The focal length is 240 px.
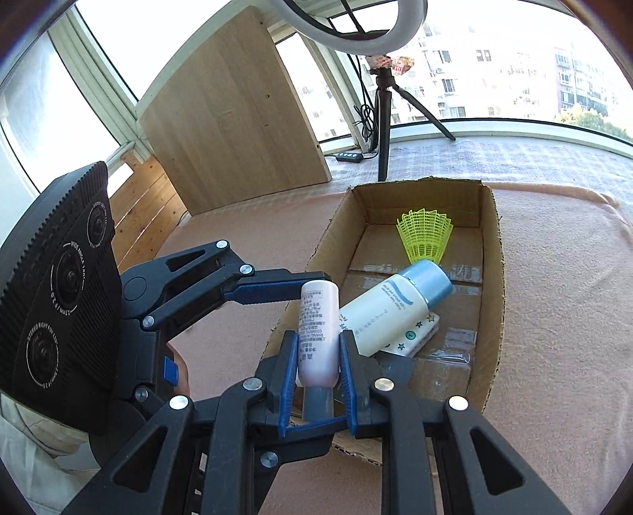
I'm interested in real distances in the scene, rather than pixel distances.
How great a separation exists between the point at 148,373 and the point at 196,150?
63.5 cm

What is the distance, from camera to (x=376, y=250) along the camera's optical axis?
0.287m

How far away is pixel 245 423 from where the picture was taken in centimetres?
6.0

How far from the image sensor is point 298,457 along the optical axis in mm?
79

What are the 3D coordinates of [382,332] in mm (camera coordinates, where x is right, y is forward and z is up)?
(47, 172, -42)

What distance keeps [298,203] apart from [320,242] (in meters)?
0.231

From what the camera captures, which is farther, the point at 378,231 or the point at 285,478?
the point at 378,231

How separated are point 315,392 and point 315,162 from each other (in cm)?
42.9

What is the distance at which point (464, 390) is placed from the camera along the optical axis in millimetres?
154

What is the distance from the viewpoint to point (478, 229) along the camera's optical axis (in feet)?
0.767

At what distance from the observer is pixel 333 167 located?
48.9cm

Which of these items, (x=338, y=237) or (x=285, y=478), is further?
(x=338, y=237)

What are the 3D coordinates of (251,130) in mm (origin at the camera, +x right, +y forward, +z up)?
(-138, 431, 300)

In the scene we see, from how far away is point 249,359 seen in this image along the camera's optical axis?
27.9 centimetres

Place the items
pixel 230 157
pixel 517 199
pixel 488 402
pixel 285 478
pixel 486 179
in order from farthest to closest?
pixel 230 157
pixel 486 179
pixel 517 199
pixel 285 478
pixel 488 402

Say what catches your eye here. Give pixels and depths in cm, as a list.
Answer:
- small pale tube (319, 333): 11.2 cm
- yellow shuttlecock (425, 235): 21.6 cm
- flat starred packet (419, 335): 17.7 cm
- cardboard box (493, 277): 16.4 cm
- white lotion bottle (390, 313): 17.2 cm

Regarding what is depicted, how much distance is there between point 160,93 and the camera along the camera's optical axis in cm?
41.3

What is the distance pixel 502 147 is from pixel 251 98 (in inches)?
19.11
